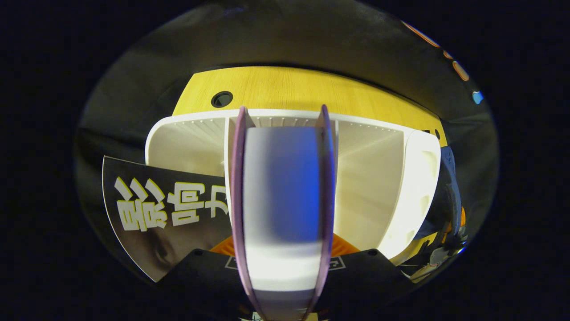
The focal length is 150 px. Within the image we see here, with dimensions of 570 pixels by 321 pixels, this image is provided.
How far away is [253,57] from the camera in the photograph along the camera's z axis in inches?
9.74

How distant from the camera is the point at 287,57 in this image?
0.247m

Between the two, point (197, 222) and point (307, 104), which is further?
point (307, 104)

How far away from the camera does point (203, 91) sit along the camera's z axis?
26.3 centimetres

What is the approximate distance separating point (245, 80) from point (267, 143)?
11.96 inches

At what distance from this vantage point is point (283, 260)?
0.066m

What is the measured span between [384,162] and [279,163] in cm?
15.1

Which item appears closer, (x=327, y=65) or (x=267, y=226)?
(x=267, y=226)

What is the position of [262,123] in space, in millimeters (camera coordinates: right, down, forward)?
(-18, -38, 110)

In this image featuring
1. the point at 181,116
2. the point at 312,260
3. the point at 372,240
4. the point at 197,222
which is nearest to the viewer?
the point at 312,260

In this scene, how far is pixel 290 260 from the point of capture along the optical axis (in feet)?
0.218

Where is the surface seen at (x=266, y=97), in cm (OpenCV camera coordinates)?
(-4.0, -16.5, 28.0)

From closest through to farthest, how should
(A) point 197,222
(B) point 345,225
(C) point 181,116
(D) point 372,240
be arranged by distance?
(C) point 181,116 → (A) point 197,222 → (D) point 372,240 → (B) point 345,225

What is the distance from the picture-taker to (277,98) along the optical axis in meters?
0.283

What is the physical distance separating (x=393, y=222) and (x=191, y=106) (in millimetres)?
445

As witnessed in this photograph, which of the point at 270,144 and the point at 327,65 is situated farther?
the point at 327,65

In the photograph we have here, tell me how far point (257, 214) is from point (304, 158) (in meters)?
0.043

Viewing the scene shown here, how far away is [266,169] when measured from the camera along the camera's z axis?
0.250ft

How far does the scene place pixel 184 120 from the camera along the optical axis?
3.50 inches

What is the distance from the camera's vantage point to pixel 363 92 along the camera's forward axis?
0.320m

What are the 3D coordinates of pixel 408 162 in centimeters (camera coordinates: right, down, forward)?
(14.0, -0.3, 11.8)

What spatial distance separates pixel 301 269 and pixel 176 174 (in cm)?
12.4

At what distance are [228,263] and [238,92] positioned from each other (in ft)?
1.108
